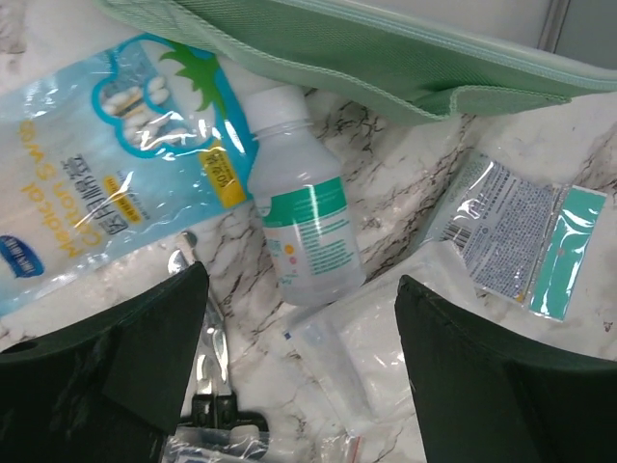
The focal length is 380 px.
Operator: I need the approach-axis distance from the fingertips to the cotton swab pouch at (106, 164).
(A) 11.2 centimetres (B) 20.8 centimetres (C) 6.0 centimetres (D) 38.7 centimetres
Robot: (C)
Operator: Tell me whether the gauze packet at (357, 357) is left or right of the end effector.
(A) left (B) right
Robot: (B)
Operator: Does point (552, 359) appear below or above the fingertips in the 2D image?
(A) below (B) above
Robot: (A)
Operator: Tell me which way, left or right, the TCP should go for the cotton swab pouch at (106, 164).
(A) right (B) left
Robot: (B)
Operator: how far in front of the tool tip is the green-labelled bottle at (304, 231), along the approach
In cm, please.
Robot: 2.9 centimetres
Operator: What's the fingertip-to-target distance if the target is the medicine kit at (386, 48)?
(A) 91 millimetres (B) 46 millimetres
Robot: (A)
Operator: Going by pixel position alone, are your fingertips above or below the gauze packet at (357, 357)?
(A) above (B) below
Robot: (A)
